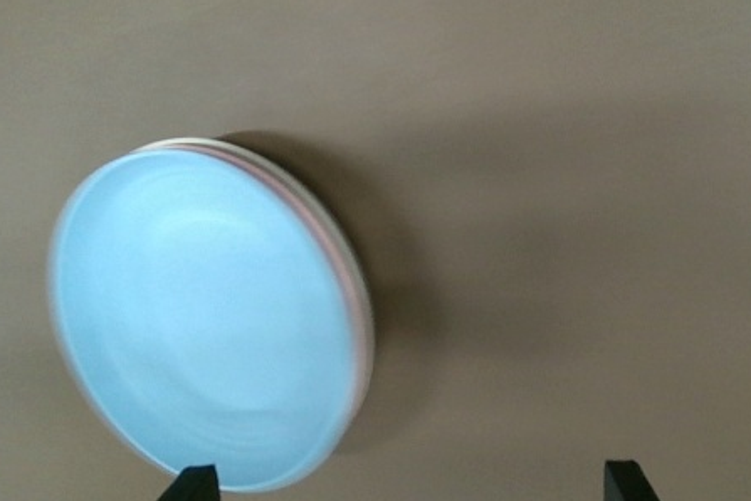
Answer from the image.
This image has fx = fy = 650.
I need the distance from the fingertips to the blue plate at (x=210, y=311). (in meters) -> 0.241 m
